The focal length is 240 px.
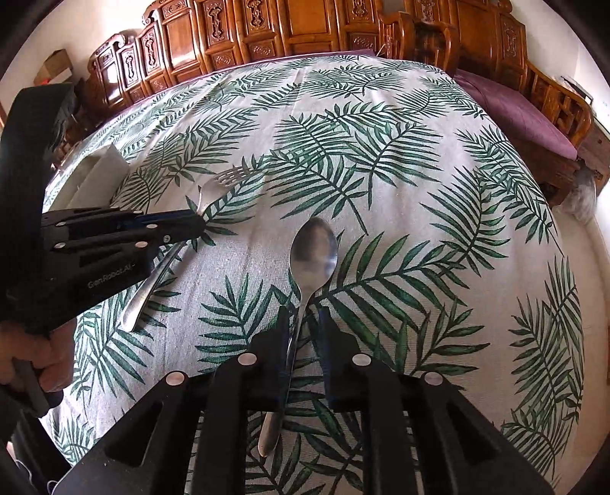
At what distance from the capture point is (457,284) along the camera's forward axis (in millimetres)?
125

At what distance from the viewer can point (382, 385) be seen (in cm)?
6.7

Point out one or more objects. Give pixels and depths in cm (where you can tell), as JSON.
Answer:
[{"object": "purple-cushioned bench", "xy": [534, 122]}, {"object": "metal spoon", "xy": [313, 253], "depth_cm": 14.0}, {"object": "fork", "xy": [225, 178], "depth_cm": 19.7}]

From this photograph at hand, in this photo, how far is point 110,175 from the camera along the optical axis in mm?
222

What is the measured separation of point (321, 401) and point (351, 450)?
0.110 feet

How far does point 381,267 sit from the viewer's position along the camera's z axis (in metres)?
0.139

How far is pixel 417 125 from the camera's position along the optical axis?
211mm

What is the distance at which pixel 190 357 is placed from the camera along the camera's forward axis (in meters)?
0.126

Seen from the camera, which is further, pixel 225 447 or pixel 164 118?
pixel 164 118

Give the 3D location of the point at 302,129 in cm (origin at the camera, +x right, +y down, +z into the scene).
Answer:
(-0.1, -13.5, 22.3)

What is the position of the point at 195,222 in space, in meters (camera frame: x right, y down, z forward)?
(-0.079, -0.026, 0.158)

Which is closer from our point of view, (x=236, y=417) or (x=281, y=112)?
(x=236, y=417)

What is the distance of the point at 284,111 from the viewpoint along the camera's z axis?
0.251 metres

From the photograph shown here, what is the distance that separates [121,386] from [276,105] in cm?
35.2

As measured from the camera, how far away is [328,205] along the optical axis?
0.167 meters

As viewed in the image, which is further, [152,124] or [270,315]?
[152,124]

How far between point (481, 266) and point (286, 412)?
15.3 centimetres

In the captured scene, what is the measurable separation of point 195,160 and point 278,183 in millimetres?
119
